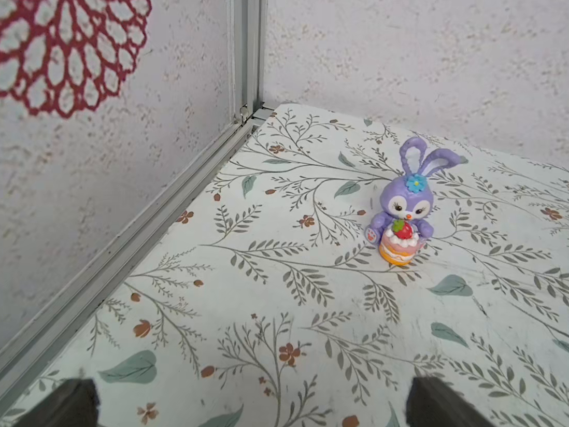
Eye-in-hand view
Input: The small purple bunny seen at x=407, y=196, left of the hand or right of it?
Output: For the small purple bunny seen at x=407, y=196, it's right.
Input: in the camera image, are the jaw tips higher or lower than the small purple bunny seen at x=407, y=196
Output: The jaw tips are lower in the camera image.
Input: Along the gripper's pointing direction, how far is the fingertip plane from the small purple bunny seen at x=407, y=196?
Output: It's 15.2 centimetres.
